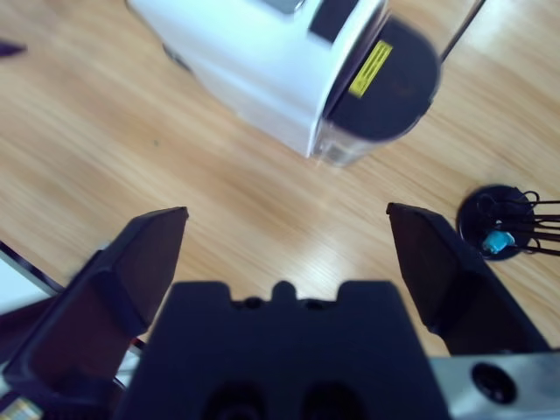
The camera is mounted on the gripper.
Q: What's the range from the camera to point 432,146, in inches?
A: 14.7 in.
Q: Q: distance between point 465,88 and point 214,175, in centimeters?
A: 38.3 cm.
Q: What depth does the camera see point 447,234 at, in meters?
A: 0.084 m.
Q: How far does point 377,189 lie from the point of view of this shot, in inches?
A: 15.0 in.
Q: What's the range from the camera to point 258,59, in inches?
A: 7.8 in.
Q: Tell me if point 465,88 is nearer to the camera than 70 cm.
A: Yes.
